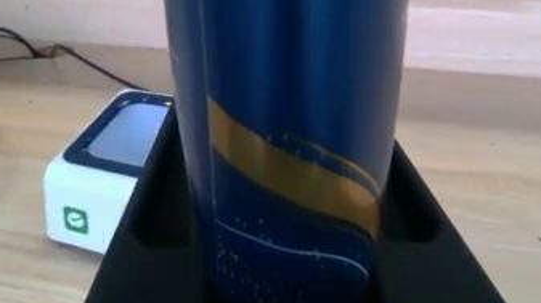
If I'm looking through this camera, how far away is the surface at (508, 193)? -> 16.9 inches, roughly.
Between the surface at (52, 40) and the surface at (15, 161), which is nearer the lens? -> The surface at (15, 161), it seems.
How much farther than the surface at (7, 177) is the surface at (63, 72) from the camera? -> by 7.1 inches
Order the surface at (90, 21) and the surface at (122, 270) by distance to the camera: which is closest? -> It looks like the surface at (122, 270) is nearer.
